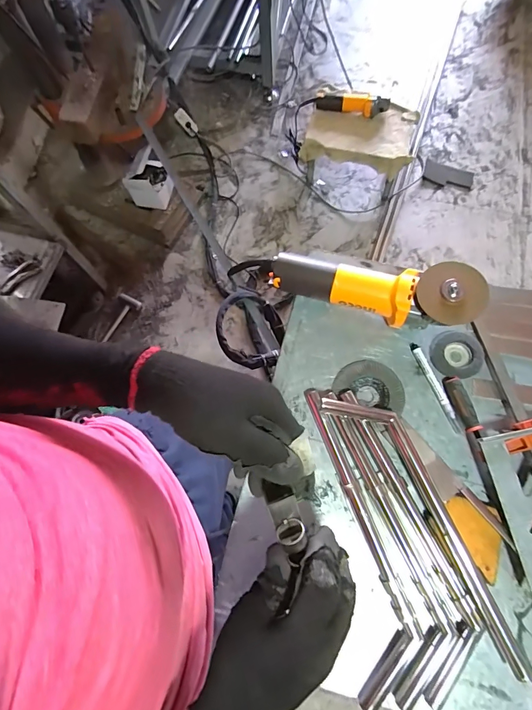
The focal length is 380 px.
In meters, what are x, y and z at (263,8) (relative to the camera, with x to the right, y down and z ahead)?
(-0.015, -1.782, 1.945)

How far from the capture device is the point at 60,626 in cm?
22.2

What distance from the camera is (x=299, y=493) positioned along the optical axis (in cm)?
32.8

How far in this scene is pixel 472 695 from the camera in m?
0.425

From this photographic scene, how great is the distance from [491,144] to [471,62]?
528 mm

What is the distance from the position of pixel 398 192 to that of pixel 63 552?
1773 millimetres

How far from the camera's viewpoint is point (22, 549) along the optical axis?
217 millimetres

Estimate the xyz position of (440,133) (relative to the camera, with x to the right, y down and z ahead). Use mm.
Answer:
(827, -1044, 1786)

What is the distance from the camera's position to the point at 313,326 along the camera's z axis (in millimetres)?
558

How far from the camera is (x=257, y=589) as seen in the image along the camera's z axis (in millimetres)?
330

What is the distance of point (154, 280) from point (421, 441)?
1.372m

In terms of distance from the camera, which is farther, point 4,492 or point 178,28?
point 178,28

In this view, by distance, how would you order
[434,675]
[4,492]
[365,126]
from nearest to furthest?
[4,492], [434,675], [365,126]

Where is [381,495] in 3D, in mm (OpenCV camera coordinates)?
(141, 172, 462)

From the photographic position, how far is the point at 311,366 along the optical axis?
0.542m

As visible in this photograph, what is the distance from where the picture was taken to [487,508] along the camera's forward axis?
1.528 feet

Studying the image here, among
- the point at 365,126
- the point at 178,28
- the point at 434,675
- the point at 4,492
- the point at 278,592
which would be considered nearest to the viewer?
the point at 4,492

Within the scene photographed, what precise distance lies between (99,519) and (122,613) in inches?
2.54

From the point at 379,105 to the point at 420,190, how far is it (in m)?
0.400

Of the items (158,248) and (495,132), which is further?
(495,132)

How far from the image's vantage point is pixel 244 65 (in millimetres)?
1789

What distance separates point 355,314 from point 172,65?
1865 mm

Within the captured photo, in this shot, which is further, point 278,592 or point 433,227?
point 433,227
